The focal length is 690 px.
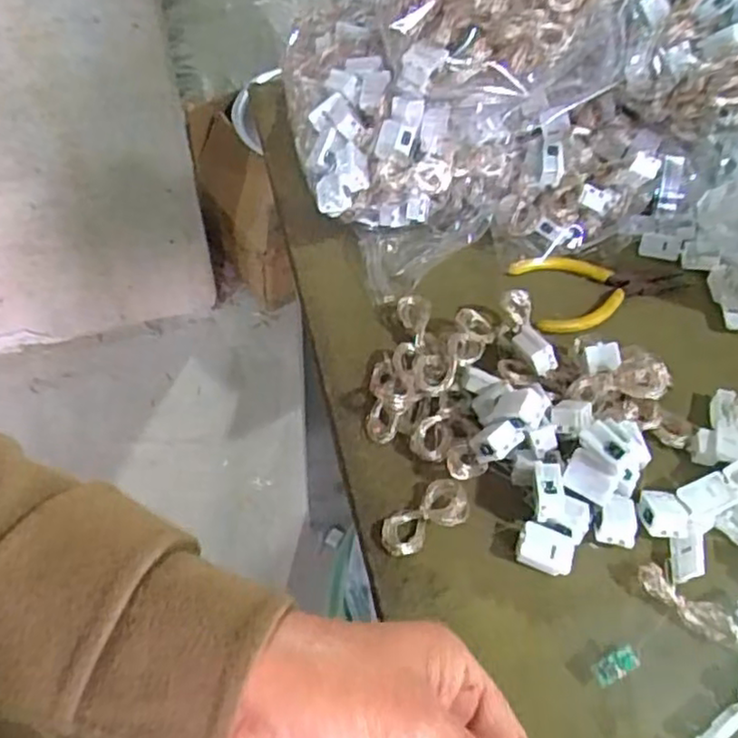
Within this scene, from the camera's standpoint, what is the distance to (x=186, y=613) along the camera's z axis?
0.760 ft

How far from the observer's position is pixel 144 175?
1.045 m

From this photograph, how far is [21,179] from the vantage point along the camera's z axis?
3.284 feet

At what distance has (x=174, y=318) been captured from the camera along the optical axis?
1324 millimetres

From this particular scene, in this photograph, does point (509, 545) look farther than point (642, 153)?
No

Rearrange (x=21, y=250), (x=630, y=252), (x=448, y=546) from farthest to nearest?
(x=21, y=250)
(x=630, y=252)
(x=448, y=546)

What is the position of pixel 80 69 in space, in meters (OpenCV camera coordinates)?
(-0.373, -0.387, 0.887)

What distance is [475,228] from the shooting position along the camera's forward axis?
0.462 m

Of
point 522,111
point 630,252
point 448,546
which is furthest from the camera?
point 630,252

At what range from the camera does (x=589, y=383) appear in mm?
384

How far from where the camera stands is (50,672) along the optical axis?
0.229m

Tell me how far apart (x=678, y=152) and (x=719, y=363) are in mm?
144

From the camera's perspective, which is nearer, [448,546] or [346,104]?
[448,546]

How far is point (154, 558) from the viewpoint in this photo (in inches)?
9.72

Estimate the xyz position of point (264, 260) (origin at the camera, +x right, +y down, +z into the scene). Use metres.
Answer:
(-0.189, -0.195, 1.240)

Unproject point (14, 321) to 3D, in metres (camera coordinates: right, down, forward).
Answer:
(-0.626, -0.084, 1.215)

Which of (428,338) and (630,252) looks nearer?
(428,338)

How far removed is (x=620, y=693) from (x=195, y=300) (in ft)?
3.655

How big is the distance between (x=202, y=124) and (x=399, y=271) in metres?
0.964

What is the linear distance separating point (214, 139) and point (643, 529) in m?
1.158

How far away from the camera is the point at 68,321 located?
49.29 inches

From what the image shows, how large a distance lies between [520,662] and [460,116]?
31.8 cm

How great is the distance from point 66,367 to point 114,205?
0.363m
